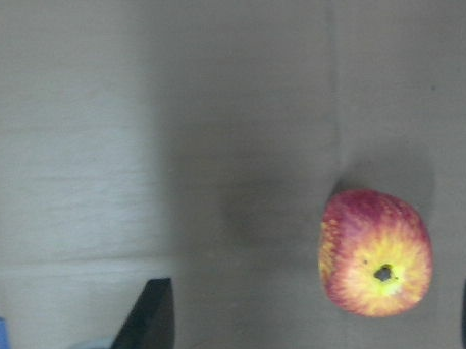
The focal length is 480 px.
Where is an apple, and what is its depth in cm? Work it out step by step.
Location: (375, 265)
Edge pixels: (376, 191), (376, 316)
Apparent span = 316 − 191 = 125 px
Physical span ≈ 5.6 cm
Depth = focal length × physical span ÷ apparent span = 480 × 5.6 ÷ 125 = 21.5 cm
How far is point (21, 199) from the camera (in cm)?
24.9
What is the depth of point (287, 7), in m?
0.235
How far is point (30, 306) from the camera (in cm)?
26.1
